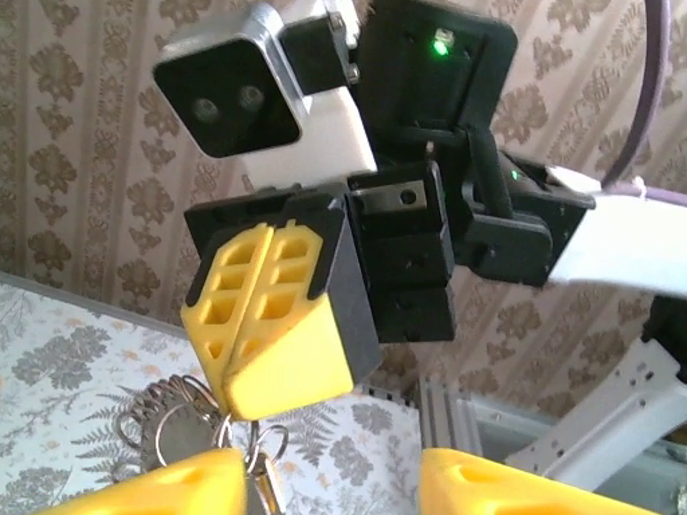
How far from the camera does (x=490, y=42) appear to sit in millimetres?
243

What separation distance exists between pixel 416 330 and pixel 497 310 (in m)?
0.610

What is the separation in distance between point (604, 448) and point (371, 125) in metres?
0.376

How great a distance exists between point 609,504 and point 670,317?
432 mm

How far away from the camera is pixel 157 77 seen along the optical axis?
170 mm

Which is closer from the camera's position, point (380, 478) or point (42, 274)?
point (380, 478)

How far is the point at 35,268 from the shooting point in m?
0.800

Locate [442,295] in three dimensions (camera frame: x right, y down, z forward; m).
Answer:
(0.037, 0.014, 0.197)

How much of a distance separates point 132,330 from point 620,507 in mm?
742

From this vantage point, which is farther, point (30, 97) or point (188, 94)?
point (30, 97)

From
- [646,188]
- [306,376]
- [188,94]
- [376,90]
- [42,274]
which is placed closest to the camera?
[306,376]

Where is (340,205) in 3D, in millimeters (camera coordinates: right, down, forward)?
(-1, -18, 181)

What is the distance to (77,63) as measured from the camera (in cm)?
64.8

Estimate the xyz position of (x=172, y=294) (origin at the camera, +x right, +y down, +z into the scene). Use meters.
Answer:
(-0.267, 0.058, 0.805)

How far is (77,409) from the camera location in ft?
1.927

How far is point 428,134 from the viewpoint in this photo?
0.842 feet

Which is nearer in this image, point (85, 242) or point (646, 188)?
point (646, 188)

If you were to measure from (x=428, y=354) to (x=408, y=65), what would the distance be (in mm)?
645

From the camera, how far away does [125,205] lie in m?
0.737

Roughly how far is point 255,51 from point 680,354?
1.386ft

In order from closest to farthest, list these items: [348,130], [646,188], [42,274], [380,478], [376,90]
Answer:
[348,130]
[376,90]
[646,188]
[380,478]
[42,274]

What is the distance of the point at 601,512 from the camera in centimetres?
6.7

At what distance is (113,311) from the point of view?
0.780 m
